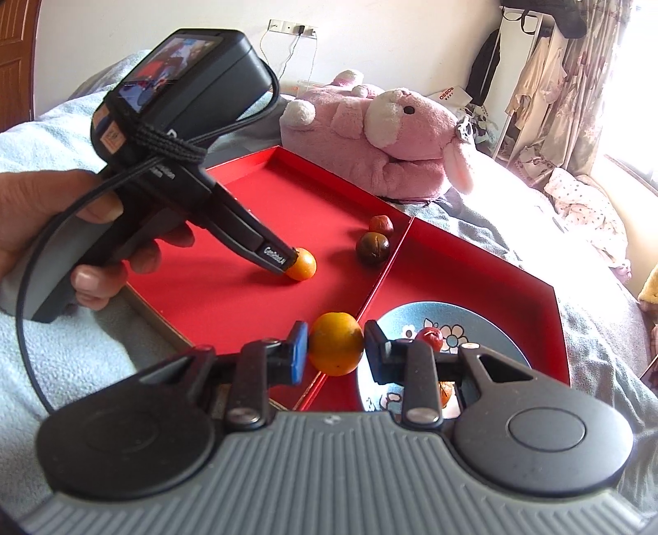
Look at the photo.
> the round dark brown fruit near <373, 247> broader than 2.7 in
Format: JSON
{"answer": false}
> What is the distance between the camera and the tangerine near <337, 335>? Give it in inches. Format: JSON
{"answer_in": 5.2}
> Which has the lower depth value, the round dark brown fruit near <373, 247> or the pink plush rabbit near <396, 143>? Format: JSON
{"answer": "round dark brown fruit"}
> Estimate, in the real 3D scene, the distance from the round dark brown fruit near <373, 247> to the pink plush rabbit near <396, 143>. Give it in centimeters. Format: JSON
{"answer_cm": 25.8}
